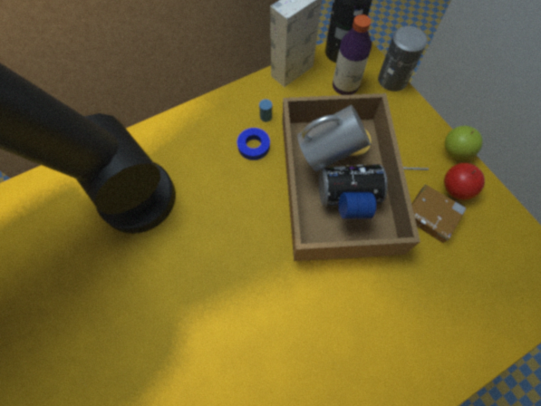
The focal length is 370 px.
In this image, is the can seen at (401, 58) over 100 cm away from the camera? Yes or no?
=> No.
Pick the nearer of the mug seen at (333, 138) and the cylinder seen at (265, 111).
=> Looks like the mug.
Where along the depth axis is the point at (100, 2), counting from the camera?
=> About 79.7 cm from the camera.
What depth does the camera see the point at (243, 106) at?
=> About 78.5 cm.
the camera and the point at (321, 186) more than 31 cm apart? Yes or no?
=> Yes.
Which one is more in the foreground, the point at (321, 14) or the point at (25, 288)?
=> That's the point at (25, 288).
